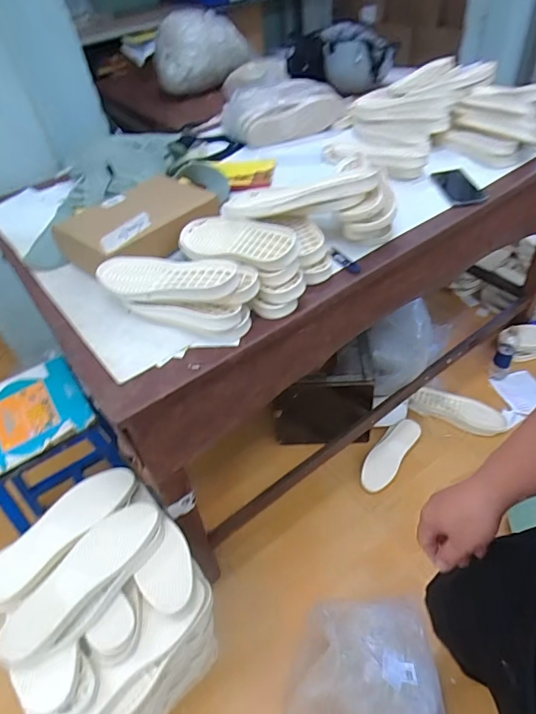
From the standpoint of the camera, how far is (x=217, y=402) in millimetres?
790

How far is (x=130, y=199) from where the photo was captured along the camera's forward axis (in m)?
0.969

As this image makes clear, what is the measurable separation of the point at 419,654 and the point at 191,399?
2.467 ft

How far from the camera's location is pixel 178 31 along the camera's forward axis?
152.0 centimetres

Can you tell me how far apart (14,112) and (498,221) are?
1171 millimetres

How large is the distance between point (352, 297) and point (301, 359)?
157mm

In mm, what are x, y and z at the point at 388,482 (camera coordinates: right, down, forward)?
(349, 364, 1306)

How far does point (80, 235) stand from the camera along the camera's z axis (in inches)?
33.78

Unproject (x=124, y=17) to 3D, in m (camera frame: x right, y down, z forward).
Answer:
(-0.620, -1.466, 1.945)

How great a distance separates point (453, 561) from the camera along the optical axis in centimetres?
50.0

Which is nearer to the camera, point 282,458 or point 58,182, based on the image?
point 58,182

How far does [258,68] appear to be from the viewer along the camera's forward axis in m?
1.515

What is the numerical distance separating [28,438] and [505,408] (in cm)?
137.5

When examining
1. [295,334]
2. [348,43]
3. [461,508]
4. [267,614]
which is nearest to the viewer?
[461,508]

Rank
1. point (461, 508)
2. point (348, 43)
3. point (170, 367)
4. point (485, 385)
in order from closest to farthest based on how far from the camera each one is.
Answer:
point (461, 508)
point (170, 367)
point (348, 43)
point (485, 385)

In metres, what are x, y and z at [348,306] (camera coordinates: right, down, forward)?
(0.155, -0.098, 0.872)

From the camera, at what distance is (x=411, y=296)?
1.042 meters

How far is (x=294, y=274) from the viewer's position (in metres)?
0.775

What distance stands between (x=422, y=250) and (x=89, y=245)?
2.150ft

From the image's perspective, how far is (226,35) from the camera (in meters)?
1.572

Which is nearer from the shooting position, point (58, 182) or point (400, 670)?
point (400, 670)

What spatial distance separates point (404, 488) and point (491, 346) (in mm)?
655
